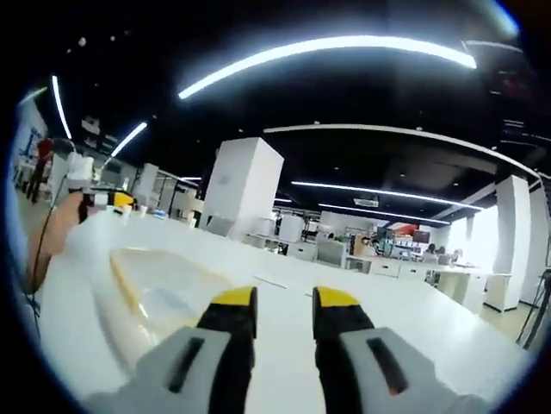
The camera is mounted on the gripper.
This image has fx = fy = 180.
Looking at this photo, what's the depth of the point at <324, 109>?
approx. 245 cm
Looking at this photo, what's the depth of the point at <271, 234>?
approx. 302 cm
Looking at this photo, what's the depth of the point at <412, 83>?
approx. 140 cm
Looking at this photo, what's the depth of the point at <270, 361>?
approx. 16 cm
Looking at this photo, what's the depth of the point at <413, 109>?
approx. 180 cm
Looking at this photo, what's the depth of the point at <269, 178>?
approx. 381 cm
